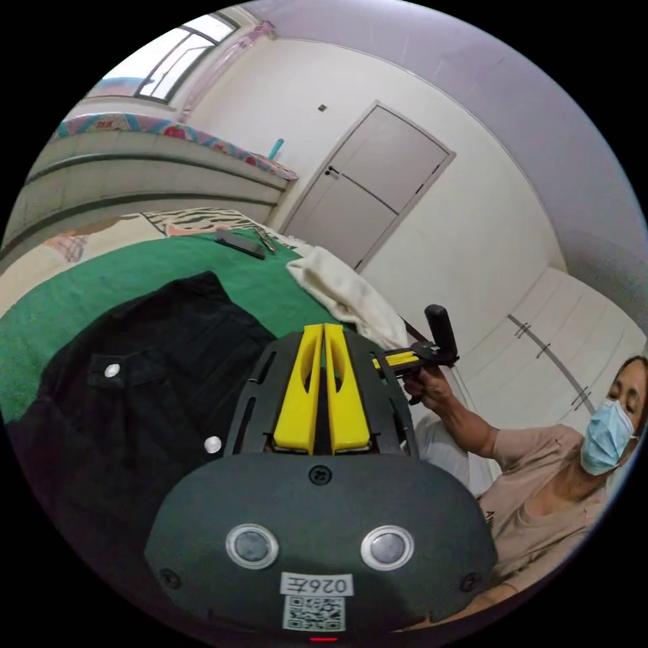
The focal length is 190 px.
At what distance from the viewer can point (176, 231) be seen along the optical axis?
417 millimetres

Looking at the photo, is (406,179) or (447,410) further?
(406,179)

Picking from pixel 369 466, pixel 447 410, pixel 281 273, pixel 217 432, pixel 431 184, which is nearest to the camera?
pixel 369 466

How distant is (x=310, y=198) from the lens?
1.837 meters

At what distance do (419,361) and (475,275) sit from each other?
7.809 feet

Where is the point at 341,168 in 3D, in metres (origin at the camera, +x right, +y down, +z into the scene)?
(0.159, -1.768, 1.617)

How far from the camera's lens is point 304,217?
6.433 feet

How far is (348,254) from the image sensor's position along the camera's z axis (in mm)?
2092

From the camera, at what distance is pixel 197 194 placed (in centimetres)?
88.7

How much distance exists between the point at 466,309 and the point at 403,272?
1.004 metres

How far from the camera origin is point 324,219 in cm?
194.3

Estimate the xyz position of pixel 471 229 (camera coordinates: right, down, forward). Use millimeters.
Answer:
(1673, -1173, 1621)

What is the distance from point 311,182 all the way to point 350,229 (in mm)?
709

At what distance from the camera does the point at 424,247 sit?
187.1 centimetres

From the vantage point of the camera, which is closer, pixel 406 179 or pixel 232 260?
pixel 232 260

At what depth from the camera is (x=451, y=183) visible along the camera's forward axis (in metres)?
1.444

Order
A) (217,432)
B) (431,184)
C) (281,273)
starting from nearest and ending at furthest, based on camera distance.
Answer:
(217,432) → (281,273) → (431,184)

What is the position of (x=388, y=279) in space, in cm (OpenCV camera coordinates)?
(73.5, -60.7, 213.8)

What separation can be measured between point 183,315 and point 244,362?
0.429ft

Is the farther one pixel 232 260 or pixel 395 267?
pixel 395 267

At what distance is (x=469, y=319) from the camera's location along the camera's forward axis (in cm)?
212.5

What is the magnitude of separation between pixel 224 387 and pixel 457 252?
8.195ft

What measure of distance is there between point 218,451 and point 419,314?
247.8 centimetres
